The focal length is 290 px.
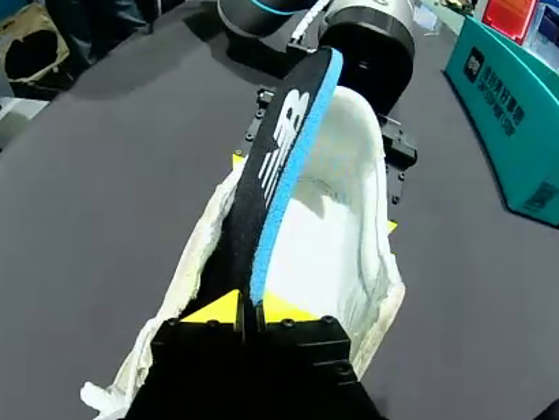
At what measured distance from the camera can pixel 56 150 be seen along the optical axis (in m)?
0.237

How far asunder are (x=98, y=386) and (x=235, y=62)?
1.344 feet

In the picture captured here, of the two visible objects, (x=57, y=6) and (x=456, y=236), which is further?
(x=57, y=6)

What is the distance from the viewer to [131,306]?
172 millimetres

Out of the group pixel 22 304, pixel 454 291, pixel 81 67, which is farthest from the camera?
pixel 81 67

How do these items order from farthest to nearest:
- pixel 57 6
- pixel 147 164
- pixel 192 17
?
pixel 57 6, pixel 192 17, pixel 147 164

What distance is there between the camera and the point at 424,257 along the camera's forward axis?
229 millimetres

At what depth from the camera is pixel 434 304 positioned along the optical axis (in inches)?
8.02

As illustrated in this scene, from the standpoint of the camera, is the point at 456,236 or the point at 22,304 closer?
the point at 22,304

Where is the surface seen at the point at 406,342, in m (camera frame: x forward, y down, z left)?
(0.184, 0.099, -0.096)

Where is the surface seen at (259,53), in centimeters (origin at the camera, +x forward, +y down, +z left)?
(39.6, -23.8, 2.6)

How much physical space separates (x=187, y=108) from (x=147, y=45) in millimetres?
215

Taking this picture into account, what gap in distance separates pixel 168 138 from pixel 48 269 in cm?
17.0

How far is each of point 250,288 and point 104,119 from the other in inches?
11.18

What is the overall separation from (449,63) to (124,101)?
1.940 feet

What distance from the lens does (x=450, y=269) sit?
22.5 centimetres

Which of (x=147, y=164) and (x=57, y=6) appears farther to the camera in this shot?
(x=57, y=6)

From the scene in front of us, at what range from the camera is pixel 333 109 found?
14.6 centimetres

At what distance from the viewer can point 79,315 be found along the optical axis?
0.520ft

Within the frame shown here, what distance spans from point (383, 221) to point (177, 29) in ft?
1.678

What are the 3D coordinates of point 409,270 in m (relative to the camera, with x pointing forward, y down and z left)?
(0.220, 0.051, -0.108)

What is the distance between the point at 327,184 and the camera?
179 millimetres

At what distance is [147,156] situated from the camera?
250 millimetres
